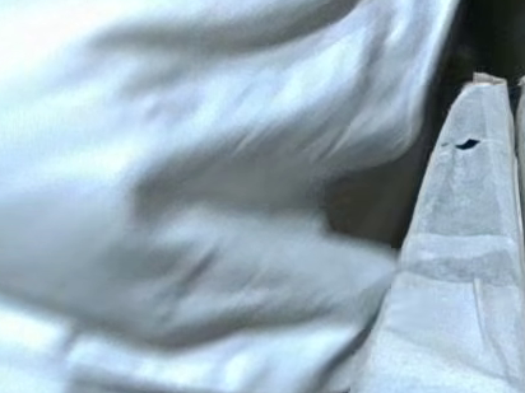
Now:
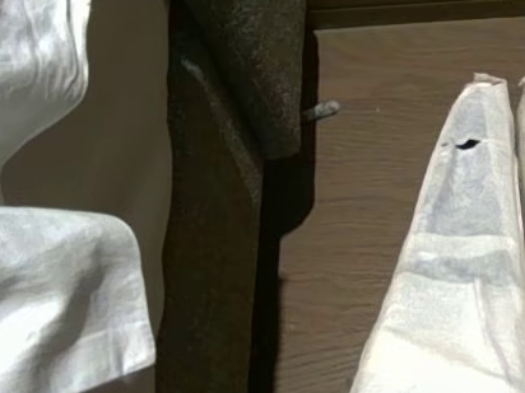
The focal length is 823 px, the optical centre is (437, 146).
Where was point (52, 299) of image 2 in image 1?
[349, 328]
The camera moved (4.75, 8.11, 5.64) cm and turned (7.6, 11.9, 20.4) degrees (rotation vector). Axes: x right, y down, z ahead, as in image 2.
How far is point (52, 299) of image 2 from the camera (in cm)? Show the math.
Match in image 1: (349, 328)
Lens distortion: small
Corrected for the turn = (349, 328) rotated by (-7.6, -11.9, -20.4) degrees = (262, 507)
Shift in x = 262 − 52 = 210 px
Pixels from centre = 262 − 437 = -175 px
Depth = (focal length × move right − pixels from centre × move ahead) ÷ shift = (823 × 4.75 − (-175) × 5.64) ÷ 210 = (3909.25 − (-987)) ÷ 210 = 4896.25 ÷ 210 = 23.3 cm
